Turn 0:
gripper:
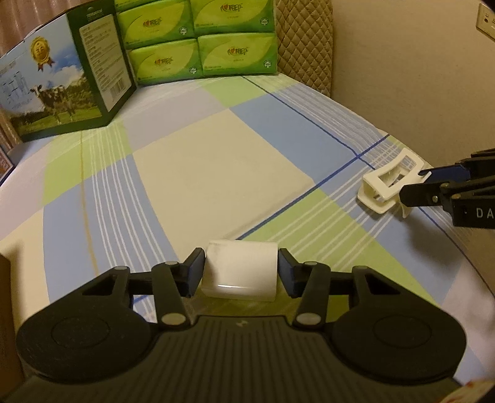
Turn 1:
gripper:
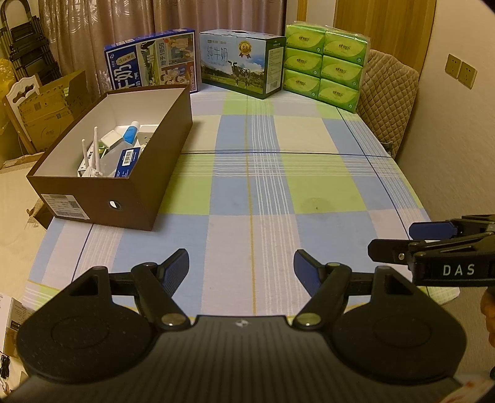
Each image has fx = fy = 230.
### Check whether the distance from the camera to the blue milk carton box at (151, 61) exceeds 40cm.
yep

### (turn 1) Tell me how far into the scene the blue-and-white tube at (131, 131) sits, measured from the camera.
52.5cm

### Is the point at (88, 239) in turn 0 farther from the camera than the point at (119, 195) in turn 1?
nope

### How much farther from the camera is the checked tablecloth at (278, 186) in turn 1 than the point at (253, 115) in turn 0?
13.9cm

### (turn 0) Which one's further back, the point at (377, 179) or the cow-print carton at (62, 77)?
the cow-print carton at (62, 77)

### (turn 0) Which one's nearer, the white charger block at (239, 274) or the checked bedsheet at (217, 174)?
the white charger block

